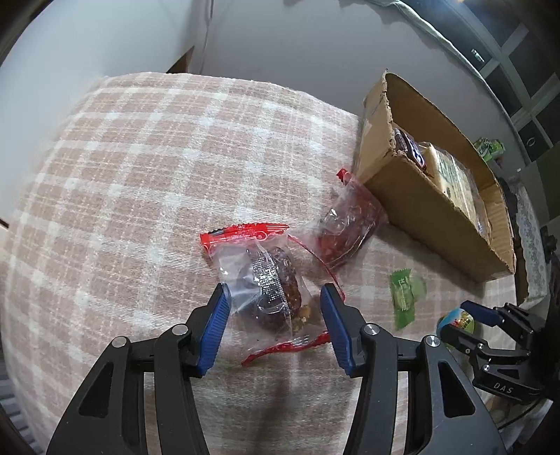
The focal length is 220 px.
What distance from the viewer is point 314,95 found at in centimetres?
58.0

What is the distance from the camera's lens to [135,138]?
0.437 ft

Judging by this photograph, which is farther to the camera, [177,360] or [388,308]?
[388,308]

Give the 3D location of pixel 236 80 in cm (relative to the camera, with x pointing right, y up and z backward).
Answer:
(-4.1, 15.6, -17.7)

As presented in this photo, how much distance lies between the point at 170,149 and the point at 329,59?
57.6cm

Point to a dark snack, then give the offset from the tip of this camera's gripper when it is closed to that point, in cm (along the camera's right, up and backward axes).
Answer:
(271,280), offset (-0.2, 1.1, 2.6)

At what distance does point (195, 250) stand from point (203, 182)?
0.156 feet

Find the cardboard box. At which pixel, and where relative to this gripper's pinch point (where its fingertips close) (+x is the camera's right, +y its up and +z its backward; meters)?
(419,205), offset (0.104, 0.054, 0.000)

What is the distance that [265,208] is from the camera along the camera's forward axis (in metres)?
0.142

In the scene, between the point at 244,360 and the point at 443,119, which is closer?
the point at 244,360

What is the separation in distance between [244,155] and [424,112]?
235mm

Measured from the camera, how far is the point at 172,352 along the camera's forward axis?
60 mm

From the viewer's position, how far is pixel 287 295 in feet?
0.353

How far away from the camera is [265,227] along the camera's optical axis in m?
0.124

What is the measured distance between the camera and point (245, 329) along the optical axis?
0.373ft

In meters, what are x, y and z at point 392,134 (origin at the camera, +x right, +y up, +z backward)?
(0.074, 0.063, -0.113)

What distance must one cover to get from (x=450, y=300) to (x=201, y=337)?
0.238 m

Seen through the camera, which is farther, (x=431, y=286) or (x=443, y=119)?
(x=443, y=119)

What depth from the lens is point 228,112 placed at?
0.163m
